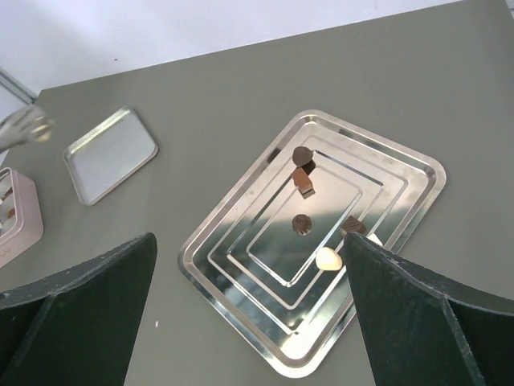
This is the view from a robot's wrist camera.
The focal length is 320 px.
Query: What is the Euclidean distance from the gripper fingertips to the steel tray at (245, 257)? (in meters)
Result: 0.322
